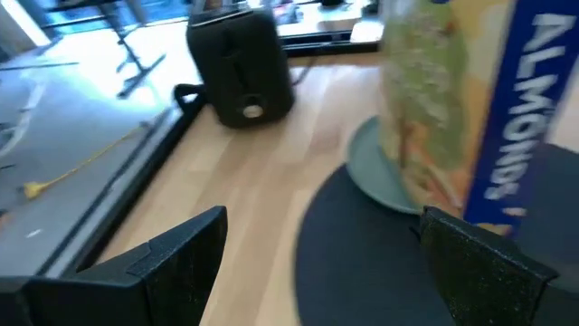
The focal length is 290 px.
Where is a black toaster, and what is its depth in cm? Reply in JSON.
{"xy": [240, 67], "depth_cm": 41.5}
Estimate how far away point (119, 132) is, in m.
2.15
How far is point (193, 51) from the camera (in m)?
0.40
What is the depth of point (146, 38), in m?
3.29
